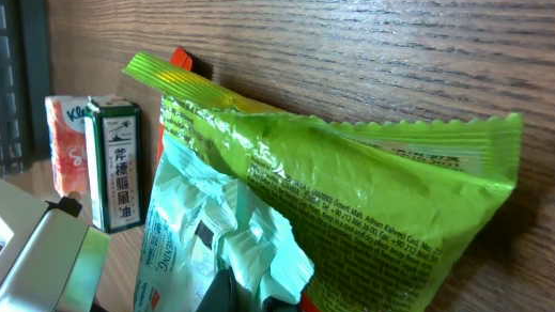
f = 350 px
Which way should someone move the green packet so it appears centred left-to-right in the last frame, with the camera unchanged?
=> left
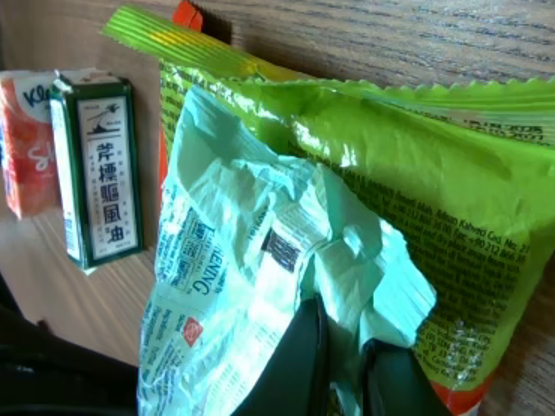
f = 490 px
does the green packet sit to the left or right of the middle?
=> right
